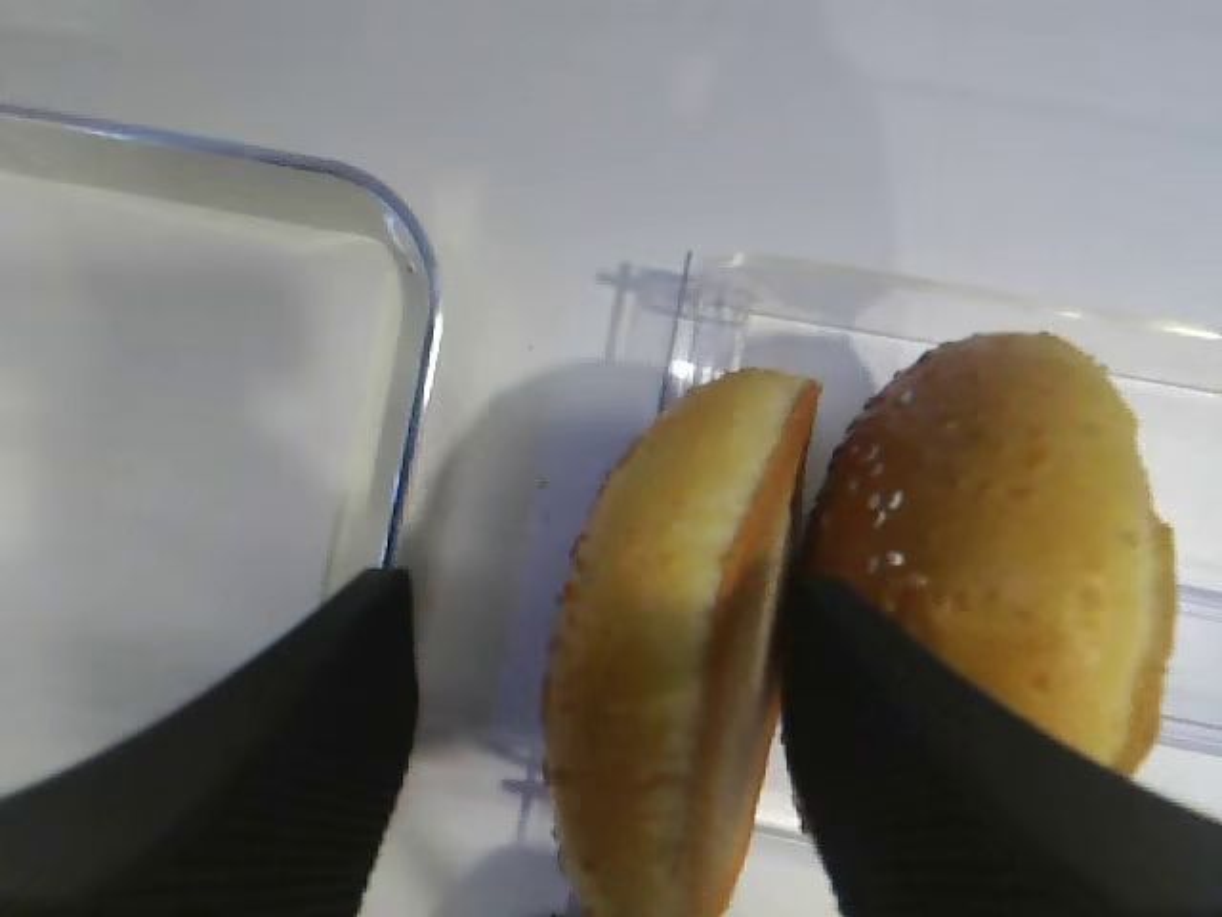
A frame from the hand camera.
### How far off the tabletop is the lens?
21.4 cm

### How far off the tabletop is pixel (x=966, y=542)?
9.2 cm

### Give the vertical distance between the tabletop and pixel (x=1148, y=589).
9.9 cm

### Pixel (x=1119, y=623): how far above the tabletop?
10.0 cm

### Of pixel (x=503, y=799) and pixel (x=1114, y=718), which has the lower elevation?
pixel (x=503, y=799)

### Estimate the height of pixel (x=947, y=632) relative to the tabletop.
9.4 cm

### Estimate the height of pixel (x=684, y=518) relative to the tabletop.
9.2 cm

